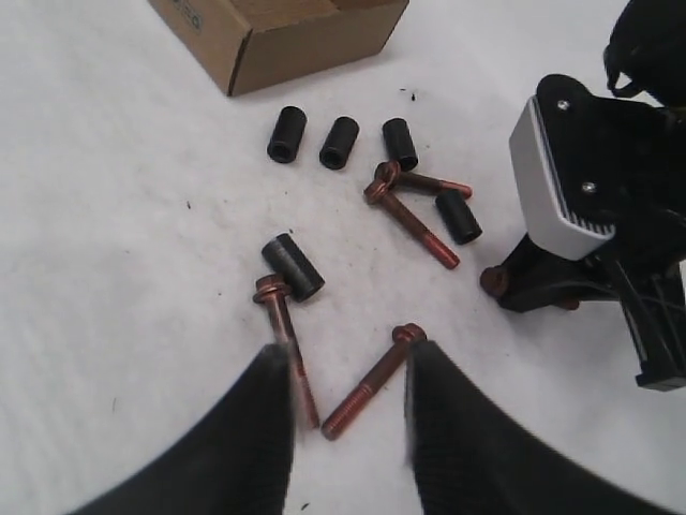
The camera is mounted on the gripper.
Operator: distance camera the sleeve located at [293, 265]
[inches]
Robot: About 10.5 inches
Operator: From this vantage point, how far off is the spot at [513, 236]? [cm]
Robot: About 36.2 centimetres
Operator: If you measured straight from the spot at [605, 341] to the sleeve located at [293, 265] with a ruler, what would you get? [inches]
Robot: About 8.5 inches
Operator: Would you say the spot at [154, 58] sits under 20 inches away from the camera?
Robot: Yes
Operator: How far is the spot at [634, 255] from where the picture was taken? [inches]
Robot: About 8.3 inches
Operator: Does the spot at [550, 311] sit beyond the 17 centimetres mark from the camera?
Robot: Yes
